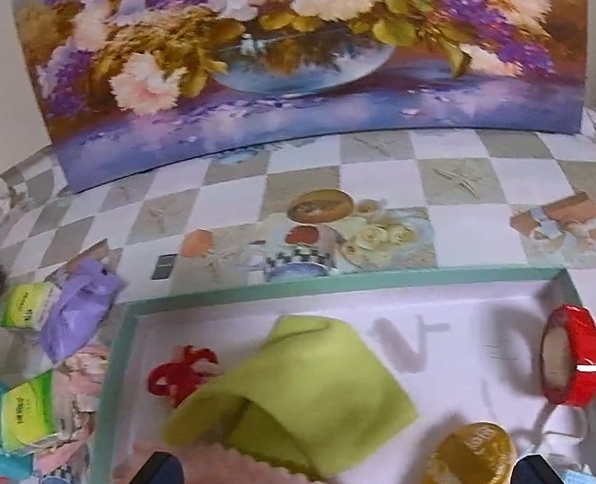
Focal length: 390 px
What depth would a depth sensor at the camera report for the surface at 227,281? Measure in centimeters. Roughly is fine. -> Roughly 29 cm.
I'd like to know how much farther the surface at 122,134 is than the surface at 229,350 from where the camera is. Measure in centimeters. Roughly is fine. -> Roughly 16 cm.
The surface at 231,87 — depth? Measure in centimeters. Roughly is fine. -> Roughly 37 cm.
Please determine how far apart the surface at 229,350 and the surface at 122,134 are. Measure in centimeters. Roughly is fine. -> Roughly 30 cm.
What's the depth of the surface at 196,456 in this frame? Measure in centimeters. Roughly is fine. -> Roughly 19 cm.
